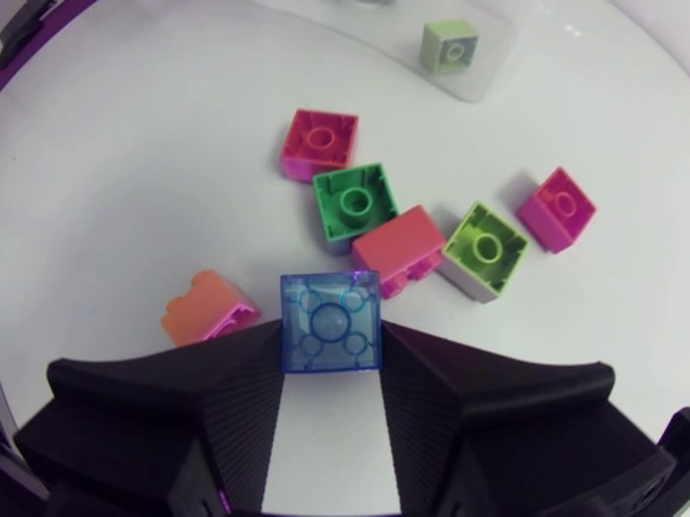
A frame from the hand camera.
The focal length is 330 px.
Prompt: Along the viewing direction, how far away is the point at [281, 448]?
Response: The depth is 12.6 cm.

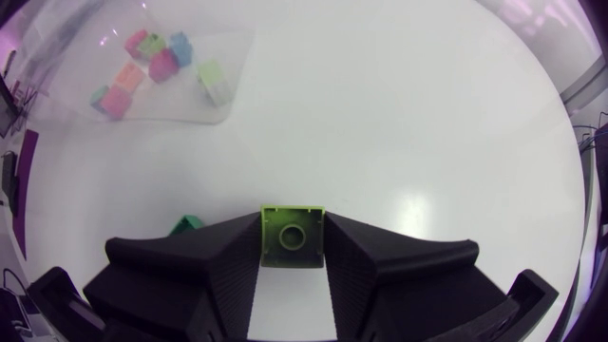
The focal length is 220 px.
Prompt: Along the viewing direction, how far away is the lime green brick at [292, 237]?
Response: The depth is 10.3 cm.

